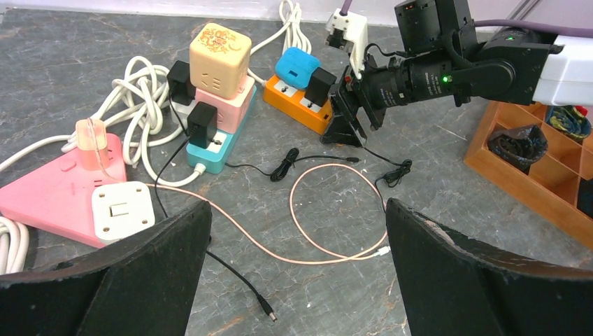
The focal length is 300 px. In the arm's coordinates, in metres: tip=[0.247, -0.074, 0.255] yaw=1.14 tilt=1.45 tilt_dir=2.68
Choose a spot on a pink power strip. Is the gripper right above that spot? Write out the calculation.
Pink power strip: at (49, 190)
Spot straight below the gripper: (255, 294)
Offset right in the image ≈ -0.230 m
Offset up in the image ≈ 0.090 m
Image right, in the arm's axes = (cos(yaw), sin(yaw)) = (cos(1.14), sin(1.14)) = (0.418, 0.909)
Image up, in the arm's axes = (-sin(yaw), cos(yaw)) = (-0.909, 0.418)
Move = offset right × image right + offset up × image up = -0.230 × (0.418, 0.909) + 0.090 × (-0.909, 0.418) = (-0.178, -0.171) m
Goal = tip + move = (0.247, -0.074) + (-0.178, -0.171) = (0.069, -0.245) m
Distance to move = √((-0.178)² + (-0.171)²) = 0.247 m
Lined up (within 0.02 m)? 0.247 ≥ 0.02, so no
